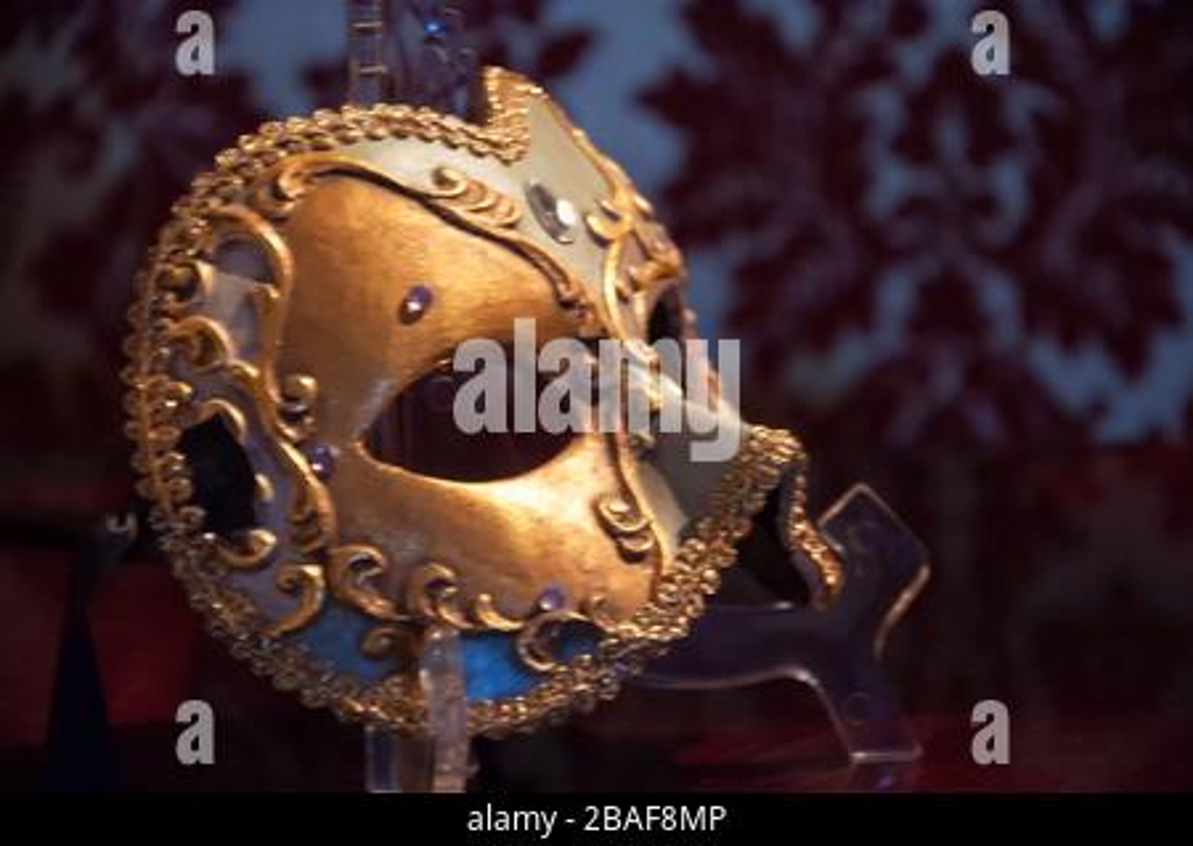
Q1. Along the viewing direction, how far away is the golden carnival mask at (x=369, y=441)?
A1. 24.9 in, roughly.

